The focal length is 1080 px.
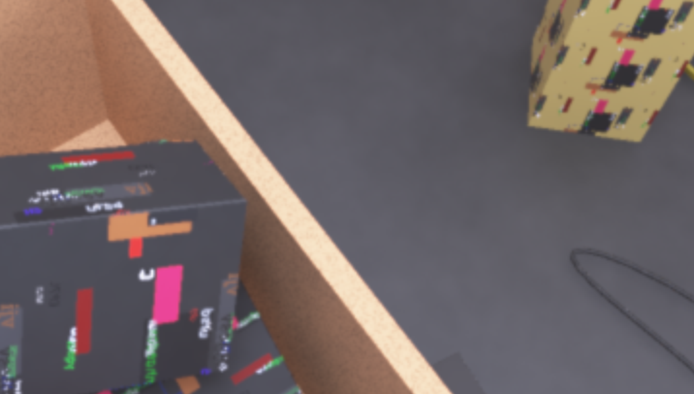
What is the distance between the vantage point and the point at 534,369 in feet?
2.149

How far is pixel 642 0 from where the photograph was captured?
2.017ft

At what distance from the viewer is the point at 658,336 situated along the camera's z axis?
66.9 centimetres

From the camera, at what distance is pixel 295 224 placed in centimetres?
49.5

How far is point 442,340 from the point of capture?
65.8 cm

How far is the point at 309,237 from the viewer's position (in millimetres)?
493

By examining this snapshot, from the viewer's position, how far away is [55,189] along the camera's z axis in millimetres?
430

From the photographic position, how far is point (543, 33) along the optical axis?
728mm
